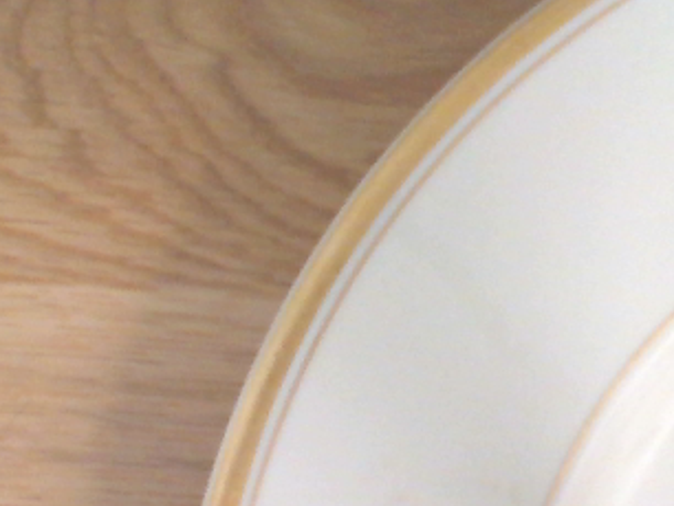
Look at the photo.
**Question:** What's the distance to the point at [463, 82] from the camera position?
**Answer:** approx. 0.181 m

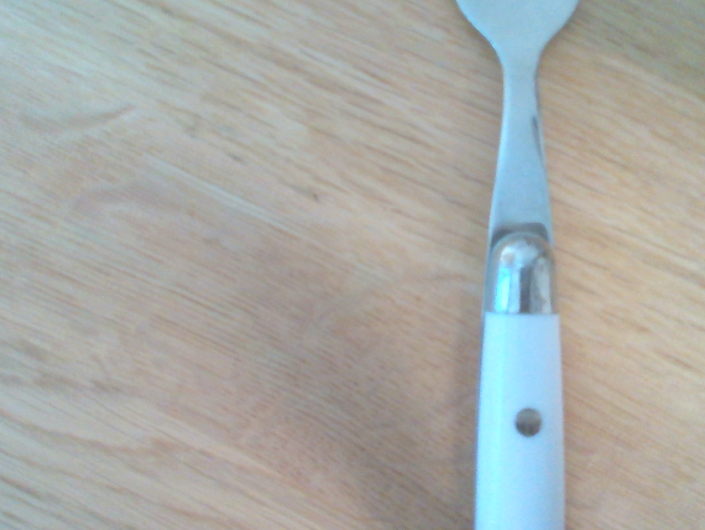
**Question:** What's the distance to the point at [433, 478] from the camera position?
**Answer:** approx. 0.149 m

